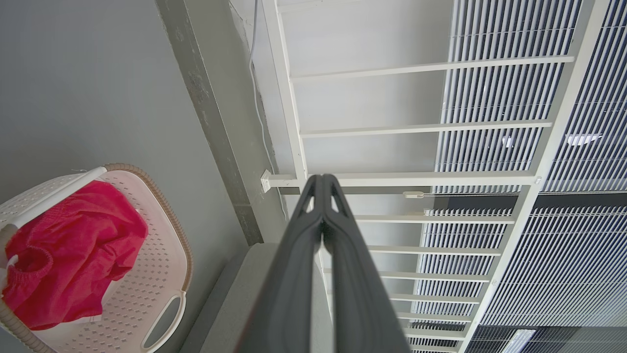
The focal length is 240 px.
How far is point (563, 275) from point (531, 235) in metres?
0.359

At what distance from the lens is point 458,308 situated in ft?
3.966

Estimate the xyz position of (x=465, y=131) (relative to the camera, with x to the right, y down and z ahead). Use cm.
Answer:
(51.3, -12.5, 79.7)

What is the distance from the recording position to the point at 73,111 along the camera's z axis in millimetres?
394

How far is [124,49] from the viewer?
0.486 m

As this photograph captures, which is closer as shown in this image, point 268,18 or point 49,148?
point 49,148

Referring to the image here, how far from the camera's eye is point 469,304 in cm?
116.9

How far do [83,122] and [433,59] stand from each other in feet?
3.338

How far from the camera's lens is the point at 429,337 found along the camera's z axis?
1224mm

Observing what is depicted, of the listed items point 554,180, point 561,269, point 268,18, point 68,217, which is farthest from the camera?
point 561,269

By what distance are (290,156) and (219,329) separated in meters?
0.761

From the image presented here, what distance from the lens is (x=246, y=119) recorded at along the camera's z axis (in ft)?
2.796

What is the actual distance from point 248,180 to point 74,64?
0.544 metres

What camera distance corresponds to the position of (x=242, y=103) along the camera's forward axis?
32.81 inches

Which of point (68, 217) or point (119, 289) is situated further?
point (119, 289)

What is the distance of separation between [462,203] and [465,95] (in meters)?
0.499

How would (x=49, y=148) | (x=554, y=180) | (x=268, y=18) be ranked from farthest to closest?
(x=554, y=180) → (x=268, y=18) → (x=49, y=148)

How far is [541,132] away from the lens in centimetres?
74.7

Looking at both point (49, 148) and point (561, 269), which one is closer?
point (49, 148)

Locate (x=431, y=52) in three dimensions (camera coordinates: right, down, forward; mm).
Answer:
(431, -421, 858)

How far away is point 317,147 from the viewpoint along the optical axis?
111.7 centimetres

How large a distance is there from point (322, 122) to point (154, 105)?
664 mm

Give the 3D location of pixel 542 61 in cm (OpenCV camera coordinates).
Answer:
(63.2, -29.6, 63.0)
